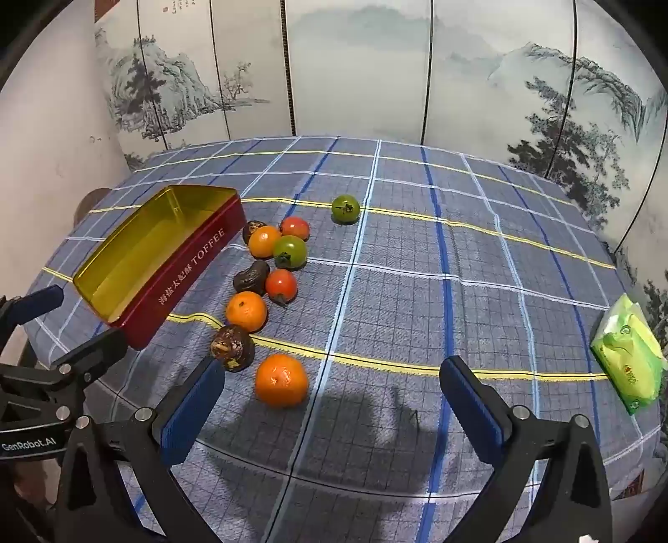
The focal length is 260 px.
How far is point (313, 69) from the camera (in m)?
0.679
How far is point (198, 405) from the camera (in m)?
0.075
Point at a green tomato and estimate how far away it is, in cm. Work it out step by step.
Position in the image: (291, 251)
Opposite edges: (273, 252), (307, 252)
Span in pixels = 307 − 273 = 34 px
Physical span ≈ 3.6 cm
Depth = focal length × physical span ÷ span in pixels = 260 × 3.6 ÷ 34 = 27.5 cm
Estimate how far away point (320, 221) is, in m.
0.337
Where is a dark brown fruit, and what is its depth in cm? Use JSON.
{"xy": [233, 346], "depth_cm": 19.4}
